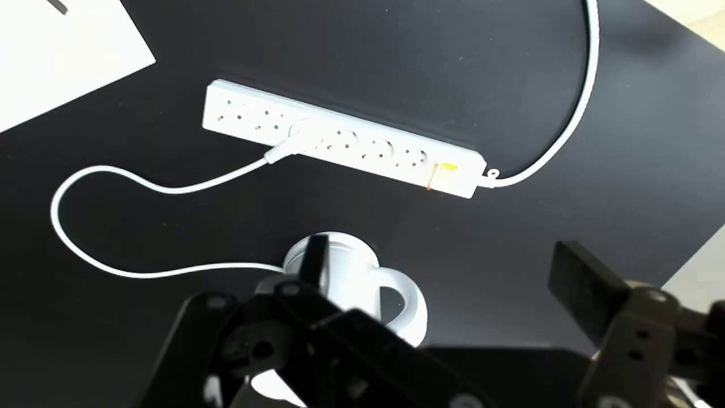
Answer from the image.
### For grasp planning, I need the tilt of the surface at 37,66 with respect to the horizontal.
1 deg

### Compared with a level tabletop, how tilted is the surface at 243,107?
1 deg

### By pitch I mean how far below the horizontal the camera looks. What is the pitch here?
63 deg

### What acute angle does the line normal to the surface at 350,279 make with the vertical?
88 deg

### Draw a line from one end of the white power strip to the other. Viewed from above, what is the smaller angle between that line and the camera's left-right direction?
15 deg

